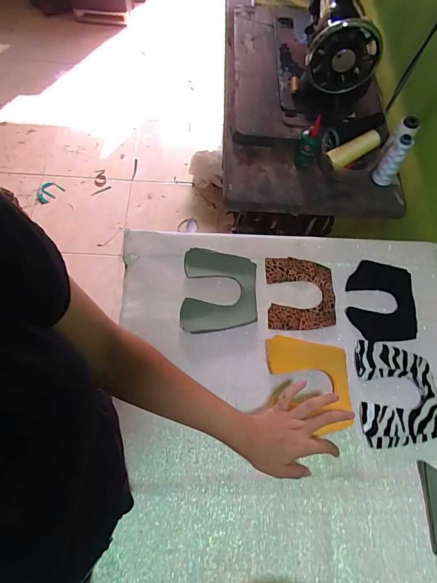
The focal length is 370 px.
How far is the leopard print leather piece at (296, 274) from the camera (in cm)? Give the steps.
Edges: (297, 258), (297, 331)
Physical size ≈ 13.1 cm
Size in pixels = 331 − 258 = 73 px
Depth = focal length × physical size ÷ size in pixels = 370 × 13.1 ÷ 73 = 66.4 cm
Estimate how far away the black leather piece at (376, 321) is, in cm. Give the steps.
Edges: (372, 261), (372, 342)
Physical size ≈ 14.7 cm
Size in pixels = 342 − 261 = 81 px
Depth = focal length × physical size ÷ size in pixels = 370 × 14.7 ÷ 81 = 67.1 cm
